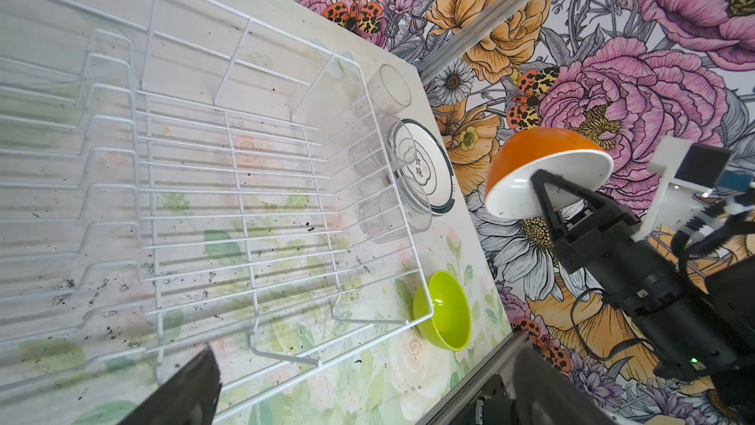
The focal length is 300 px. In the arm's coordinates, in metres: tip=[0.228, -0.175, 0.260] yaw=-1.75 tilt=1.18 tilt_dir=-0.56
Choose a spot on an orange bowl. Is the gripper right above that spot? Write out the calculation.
Orange bowl: pixel (558, 151)
Spot straight below the gripper: (165, 393)
Gap right in the image ≈ 0.217 m
Gap up in the image ≈ 0.180 m
Image right, in the arm's axes = (cos(yaw), sin(yaw)) = (cos(-1.75), sin(-1.75)) = (-0.178, -0.984)
Image up, in the arm's axes = (-sin(yaw), cos(yaw)) = (0.984, -0.178)
Move = gap right × image right + gap up × image up = 0.217 × (-0.178, -0.984) + 0.180 × (0.984, -0.178) = (0.138, -0.246) m
New position = tip + move = (0.228, -0.175) + (0.138, -0.246) = (0.366, -0.421) m
Distance to move = √(0.138² + (-0.246)²) = 0.282 m
Lined up (within 0.02 m)? 0.282 ≥ 0.02, so no
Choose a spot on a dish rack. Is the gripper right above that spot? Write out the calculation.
Dish rack: pixel (133, 140)
Spot straight below the gripper: (165, 393)
Gap right in the image ≈ -0.094 m
Gap up in the image ≈ 0.203 m
Image right, in the arm's axes = (cos(yaw), sin(yaw)) = (cos(-1.75), sin(-1.75)) = (-0.178, -0.984)
Image up, in the arm's axes = (-sin(yaw), cos(yaw)) = (0.984, -0.178)
Move = gap right × image right + gap up × image up = -0.094 × (-0.178, -0.984) + 0.203 × (0.984, -0.178) = (0.216, 0.056) m
New position = tip + move = (0.228, -0.175) + (0.216, 0.056) = (0.444, -0.119) m
Distance to move = √(0.216² + 0.056²) = 0.223 m
Lined up (within 0.02 m)? 0.223 ≥ 0.02, so no
